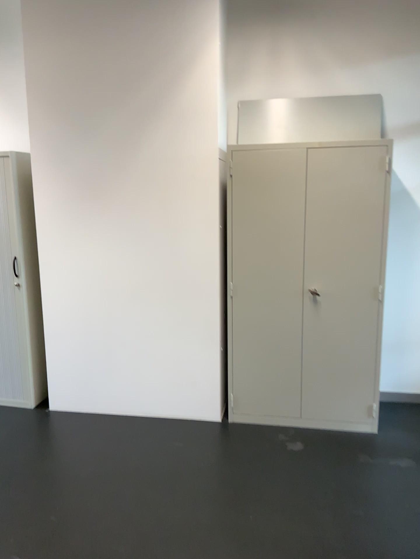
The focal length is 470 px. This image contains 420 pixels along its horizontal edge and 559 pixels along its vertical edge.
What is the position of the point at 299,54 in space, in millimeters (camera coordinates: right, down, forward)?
(637, -1542, 3277)

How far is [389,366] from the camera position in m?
3.53

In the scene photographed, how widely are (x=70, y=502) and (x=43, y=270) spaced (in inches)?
62.4

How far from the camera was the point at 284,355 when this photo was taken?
3131mm

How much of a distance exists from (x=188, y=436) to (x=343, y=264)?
152cm

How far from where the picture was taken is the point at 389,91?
3.21 meters

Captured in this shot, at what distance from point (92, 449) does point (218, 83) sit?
2453 mm

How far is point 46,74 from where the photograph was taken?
3.09 m

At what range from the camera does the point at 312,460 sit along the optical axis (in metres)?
2.79

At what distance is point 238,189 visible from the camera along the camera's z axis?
298 centimetres

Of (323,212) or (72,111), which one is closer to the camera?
(323,212)

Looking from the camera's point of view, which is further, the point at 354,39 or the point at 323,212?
the point at 354,39

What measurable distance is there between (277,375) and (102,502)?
1.35 meters

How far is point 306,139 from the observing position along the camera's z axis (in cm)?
325

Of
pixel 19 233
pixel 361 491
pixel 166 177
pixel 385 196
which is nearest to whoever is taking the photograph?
pixel 361 491

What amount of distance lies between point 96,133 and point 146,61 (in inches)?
22.2

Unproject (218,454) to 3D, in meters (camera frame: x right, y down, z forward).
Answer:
(0.06, 1.11, 2.86)

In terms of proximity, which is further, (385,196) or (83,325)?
(83,325)

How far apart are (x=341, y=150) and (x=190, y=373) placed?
1.79 m

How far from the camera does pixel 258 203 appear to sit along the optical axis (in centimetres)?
298

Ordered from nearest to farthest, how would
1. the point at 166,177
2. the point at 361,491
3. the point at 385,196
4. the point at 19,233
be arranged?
the point at 361,491, the point at 385,196, the point at 166,177, the point at 19,233

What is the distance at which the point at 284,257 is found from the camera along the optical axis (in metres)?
3.01

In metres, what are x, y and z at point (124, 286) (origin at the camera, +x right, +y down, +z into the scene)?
(-0.59, 0.09, 3.26)
